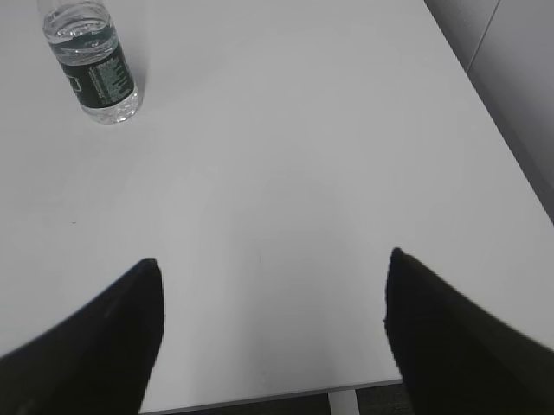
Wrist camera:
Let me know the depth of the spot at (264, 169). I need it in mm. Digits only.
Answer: 423
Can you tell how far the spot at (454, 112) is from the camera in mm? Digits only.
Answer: 467
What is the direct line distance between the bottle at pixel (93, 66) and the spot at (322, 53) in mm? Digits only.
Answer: 266
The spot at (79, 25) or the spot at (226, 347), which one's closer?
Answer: spot at (226, 347)
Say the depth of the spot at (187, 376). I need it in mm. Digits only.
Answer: 313
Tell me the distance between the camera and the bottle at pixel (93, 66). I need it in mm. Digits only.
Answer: 396
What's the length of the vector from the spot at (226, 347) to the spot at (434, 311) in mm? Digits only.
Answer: 263
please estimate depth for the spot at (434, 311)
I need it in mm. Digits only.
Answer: 89
